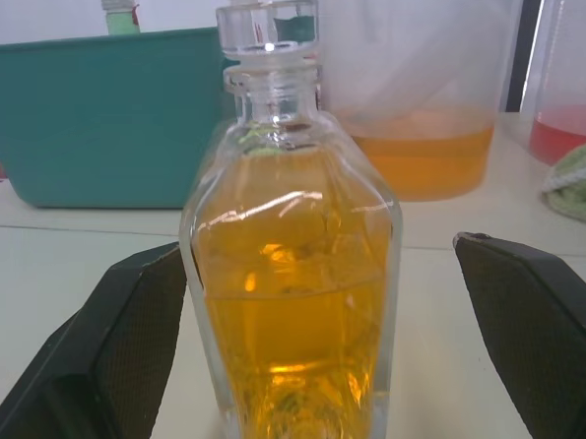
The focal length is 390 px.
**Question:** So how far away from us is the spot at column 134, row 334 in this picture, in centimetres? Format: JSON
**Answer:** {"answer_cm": 6.6}

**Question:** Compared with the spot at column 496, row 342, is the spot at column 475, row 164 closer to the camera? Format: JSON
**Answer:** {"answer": false}

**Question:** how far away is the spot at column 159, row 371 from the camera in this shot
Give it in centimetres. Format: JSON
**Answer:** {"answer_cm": 7.4}

